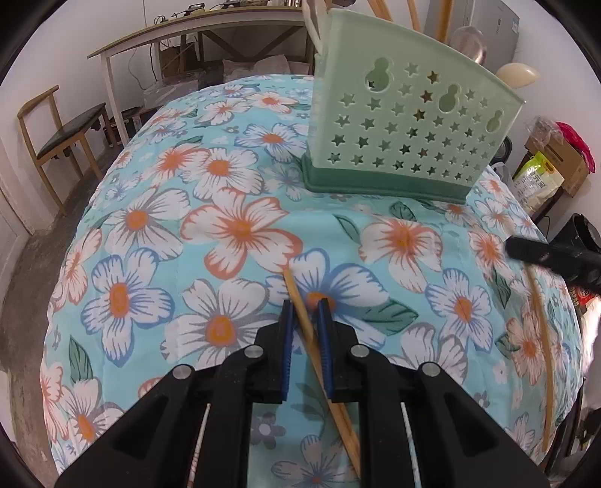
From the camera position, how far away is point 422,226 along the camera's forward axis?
0.497 feet

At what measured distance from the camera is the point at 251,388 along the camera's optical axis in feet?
0.21

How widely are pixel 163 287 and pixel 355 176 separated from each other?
0.519 ft

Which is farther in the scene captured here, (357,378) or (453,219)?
(453,219)

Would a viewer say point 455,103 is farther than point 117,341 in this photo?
Yes

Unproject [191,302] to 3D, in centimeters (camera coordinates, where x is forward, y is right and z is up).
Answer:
(11.0, -5.7, -2.6)

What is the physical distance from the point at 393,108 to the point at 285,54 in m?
1.76

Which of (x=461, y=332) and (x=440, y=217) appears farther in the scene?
(x=440, y=217)

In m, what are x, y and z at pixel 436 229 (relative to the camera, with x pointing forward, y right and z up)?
(0.155, 0.104, 0.018)

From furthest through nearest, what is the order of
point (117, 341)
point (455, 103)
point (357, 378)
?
point (455, 103) > point (117, 341) > point (357, 378)

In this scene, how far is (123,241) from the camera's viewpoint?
0.12 metres

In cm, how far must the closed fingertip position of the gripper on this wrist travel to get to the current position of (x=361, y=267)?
4.6

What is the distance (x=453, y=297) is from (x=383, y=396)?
0.11 meters

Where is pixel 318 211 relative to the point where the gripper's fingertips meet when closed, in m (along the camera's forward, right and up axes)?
(0.017, 0.012, 0.061)

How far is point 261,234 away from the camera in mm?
132

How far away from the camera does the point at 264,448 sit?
7.4cm

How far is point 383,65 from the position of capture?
0.10 metres

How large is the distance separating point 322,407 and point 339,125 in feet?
0.54

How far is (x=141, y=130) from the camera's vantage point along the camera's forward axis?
0.26m

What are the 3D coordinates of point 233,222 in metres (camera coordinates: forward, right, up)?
(0.134, -0.040, 0.018)

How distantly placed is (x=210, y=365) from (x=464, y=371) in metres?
0.14

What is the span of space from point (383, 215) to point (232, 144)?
0.14 m

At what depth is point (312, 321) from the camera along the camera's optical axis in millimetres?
113

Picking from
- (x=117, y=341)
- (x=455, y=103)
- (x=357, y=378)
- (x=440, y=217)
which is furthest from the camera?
(x=440, y=217)

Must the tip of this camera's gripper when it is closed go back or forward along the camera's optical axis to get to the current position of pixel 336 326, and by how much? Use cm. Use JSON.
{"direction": "back", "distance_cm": 3.6}

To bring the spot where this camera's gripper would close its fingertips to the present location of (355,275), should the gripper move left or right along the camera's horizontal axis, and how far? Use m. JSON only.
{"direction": "right", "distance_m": 0.032}

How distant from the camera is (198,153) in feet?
0.56
